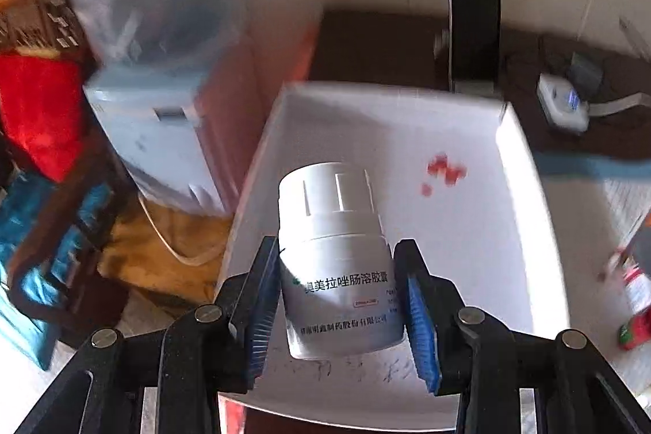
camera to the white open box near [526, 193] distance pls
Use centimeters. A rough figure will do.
It's roughly 30 cm from the lens.

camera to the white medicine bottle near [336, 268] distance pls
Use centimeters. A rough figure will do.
It's roughly 10 cm from the lens.

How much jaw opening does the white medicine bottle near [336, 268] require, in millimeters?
I'd say 34 mm.

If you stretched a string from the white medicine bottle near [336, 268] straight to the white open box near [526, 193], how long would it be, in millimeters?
They're about 274 mm apart.

